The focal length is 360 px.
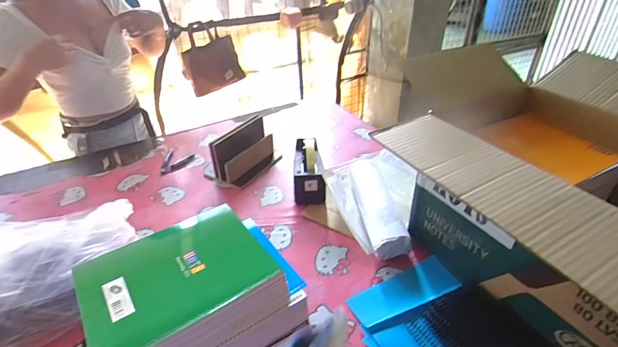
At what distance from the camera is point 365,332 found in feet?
1.992

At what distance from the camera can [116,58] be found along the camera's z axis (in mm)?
1147

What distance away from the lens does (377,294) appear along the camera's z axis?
672 millimetres

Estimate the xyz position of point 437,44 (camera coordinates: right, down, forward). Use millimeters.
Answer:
(781, -781, 2159)

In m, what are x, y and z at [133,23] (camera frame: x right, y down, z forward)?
(-0.549, -0.471, 1.118)

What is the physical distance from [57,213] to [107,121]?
39.5 cm

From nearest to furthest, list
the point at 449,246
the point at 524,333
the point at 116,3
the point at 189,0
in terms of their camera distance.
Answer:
1. the point at 524,333
2. the point at 449,246
3. the point at 116,3
4. the point at 189,0

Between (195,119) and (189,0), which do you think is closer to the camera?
(189,0)

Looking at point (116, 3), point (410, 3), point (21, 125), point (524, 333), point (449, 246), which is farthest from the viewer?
point (410, 3)

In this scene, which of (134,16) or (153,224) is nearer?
(153,224)

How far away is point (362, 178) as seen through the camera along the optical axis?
89.1cm

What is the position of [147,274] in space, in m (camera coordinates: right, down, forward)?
(-0.287, 0.180, 0.635)

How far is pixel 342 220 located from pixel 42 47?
0.889 m

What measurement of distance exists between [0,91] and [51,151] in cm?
67.9

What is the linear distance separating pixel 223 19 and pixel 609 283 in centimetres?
176.7

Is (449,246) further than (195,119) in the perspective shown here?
No

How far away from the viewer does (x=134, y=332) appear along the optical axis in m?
0.608

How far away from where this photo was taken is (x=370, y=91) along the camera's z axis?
2387 mm

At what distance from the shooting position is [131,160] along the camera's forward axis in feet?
3.572

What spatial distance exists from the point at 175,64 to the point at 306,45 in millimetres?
742

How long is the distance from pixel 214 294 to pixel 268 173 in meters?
0.435

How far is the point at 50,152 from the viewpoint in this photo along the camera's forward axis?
4.987 feet

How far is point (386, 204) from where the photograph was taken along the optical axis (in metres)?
0.800
